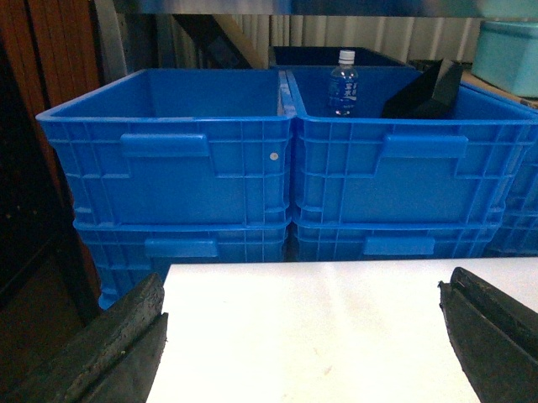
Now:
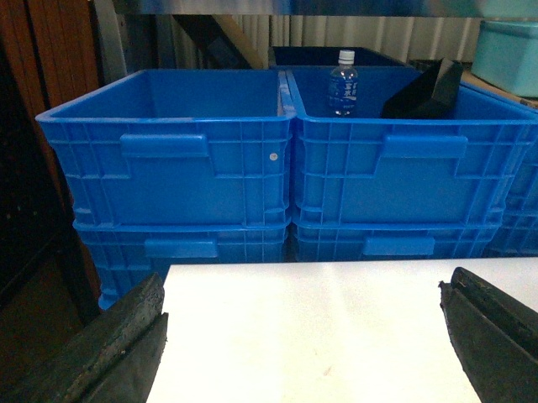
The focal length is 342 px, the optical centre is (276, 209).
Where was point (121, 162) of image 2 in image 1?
[121, 161]
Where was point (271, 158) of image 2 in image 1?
[272, 157]
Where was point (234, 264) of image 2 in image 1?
[235, 264]
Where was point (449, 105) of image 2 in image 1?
[449, 105]
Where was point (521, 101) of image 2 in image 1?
[521, 101]
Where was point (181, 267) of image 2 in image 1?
[182, 266]
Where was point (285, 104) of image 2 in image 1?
[285, 104]
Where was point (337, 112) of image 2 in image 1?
[337, 112]
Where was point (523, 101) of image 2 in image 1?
[523, 101]
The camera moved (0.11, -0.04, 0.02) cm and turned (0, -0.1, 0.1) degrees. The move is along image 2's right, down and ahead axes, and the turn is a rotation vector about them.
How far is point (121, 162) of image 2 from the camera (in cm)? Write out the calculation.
In image 1: (121, 161)
Lens distortion: small
Corrected for the turn = (121, 161) rotated by (0, 0.1, -0.1) degrees = (122, 161)
Parallax in x = 122 - 121 = 1 px, too small to triangulate
Estimated depth ~ 42.2 cm
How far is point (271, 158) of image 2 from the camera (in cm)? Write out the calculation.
In image 1: (272, 157)
Lens distortion: small
Corrected for the turn = (272, 157) rotated by (0, 0.1, -0.1) degrees = (273, 157)
Parallax in x = 273 - 271 = 2 px, too small to triangulate
Estimated depth ~ 42.9 cm
